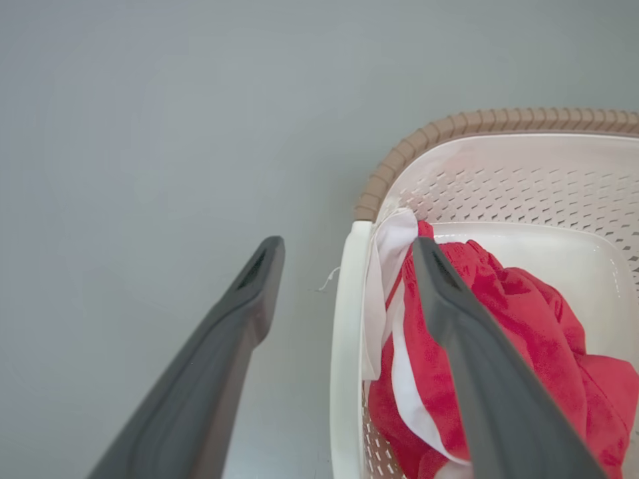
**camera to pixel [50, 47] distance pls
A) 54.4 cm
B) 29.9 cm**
B

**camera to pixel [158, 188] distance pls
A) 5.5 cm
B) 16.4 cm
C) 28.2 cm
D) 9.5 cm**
C

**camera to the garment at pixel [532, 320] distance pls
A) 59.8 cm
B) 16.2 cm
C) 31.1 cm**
B

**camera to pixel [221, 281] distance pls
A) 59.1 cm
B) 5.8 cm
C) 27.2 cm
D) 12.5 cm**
C

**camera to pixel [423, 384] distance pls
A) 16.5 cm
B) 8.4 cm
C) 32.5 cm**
A

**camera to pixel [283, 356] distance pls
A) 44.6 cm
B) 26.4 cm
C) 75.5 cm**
B

